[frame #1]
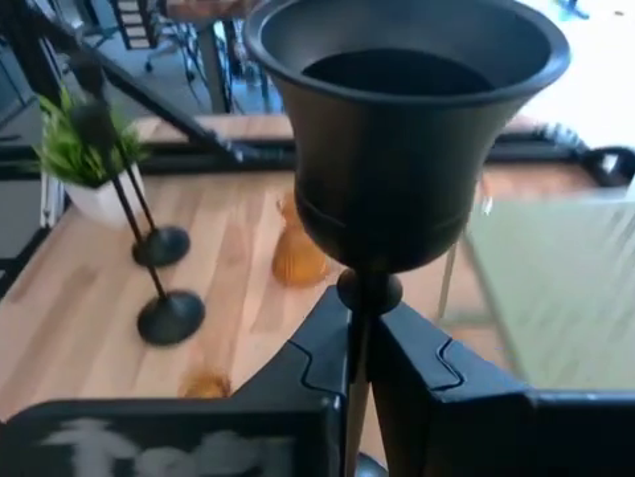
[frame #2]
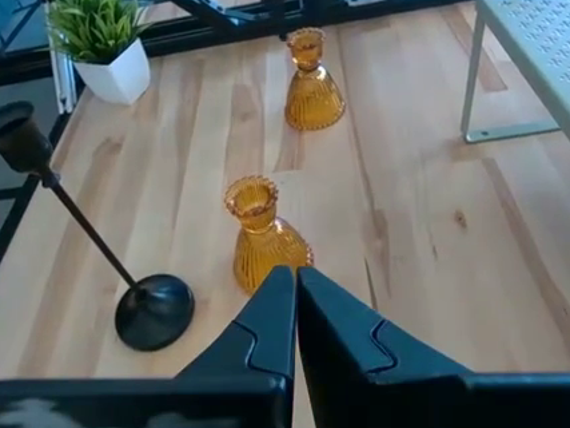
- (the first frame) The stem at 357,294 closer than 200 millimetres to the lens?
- Yes.
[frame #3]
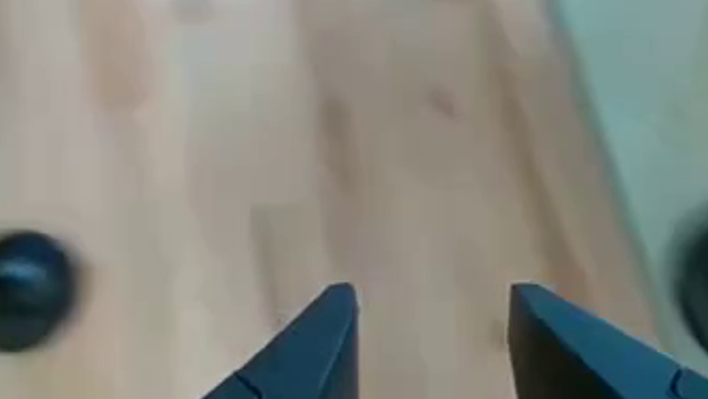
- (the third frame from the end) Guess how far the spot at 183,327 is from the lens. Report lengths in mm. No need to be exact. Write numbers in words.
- Four hundred twenty-nine millimetres.
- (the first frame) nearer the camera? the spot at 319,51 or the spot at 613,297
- The spot at 319,51.
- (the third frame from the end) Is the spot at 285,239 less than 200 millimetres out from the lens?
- No.
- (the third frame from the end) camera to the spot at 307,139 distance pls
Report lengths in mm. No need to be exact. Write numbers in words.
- Seventy-two millimetres.
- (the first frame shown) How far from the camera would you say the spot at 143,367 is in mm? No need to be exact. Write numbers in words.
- Four hundred seven millimetres.
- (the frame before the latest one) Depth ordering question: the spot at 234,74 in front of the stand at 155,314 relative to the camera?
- No.
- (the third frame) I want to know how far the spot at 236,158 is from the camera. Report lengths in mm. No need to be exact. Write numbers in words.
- Four hundred twenty-five millimetres.
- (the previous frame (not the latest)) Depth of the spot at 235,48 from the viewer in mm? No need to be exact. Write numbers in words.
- Six hundred twenty-eight millimetres.
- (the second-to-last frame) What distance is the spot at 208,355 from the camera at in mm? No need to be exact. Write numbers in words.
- Sixty-four millimetres.
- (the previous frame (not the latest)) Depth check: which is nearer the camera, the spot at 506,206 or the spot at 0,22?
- The spot at 506,206.
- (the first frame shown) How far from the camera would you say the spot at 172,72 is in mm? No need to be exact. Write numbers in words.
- Three thousand forty-four millimetres.
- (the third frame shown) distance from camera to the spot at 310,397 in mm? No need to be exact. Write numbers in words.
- Sixty-nine millimetres.
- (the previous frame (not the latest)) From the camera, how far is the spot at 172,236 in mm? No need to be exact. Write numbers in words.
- Four hundred seventeen millimetres.
